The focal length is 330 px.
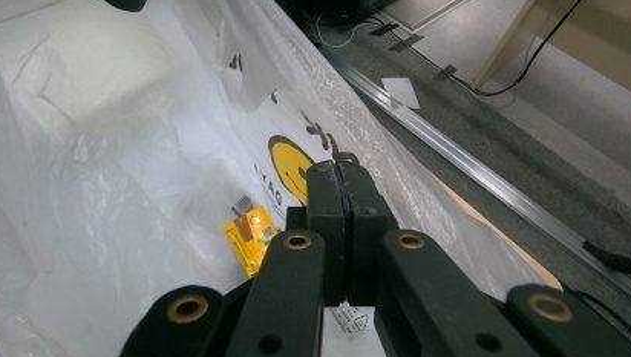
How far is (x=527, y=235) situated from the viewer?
119.0 cm

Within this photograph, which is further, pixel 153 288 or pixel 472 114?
pixel 472 114

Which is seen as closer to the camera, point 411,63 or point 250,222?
point 250,222

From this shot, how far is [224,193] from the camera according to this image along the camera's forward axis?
0.407 metres

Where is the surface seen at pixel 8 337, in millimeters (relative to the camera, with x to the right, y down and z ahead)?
(-299, 155, 321)

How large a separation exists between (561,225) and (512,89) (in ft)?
2.314

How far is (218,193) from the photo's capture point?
0.407 meters

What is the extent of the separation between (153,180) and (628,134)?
1956mm

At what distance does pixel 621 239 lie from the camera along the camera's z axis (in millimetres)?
1213

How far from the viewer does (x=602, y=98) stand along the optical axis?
1607 mm

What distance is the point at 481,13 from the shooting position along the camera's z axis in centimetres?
189.4

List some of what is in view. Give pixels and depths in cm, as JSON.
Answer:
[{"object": "orange packet", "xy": [251, 238], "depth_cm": 27.7}]

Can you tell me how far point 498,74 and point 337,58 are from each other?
78.0 cm

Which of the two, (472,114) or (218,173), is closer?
(218,173)

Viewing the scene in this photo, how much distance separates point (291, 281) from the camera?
0.205 feet

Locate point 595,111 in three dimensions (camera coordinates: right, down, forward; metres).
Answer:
(1.311, -0.316, 1.556)

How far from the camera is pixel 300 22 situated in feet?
5.483

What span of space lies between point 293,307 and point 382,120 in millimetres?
1412
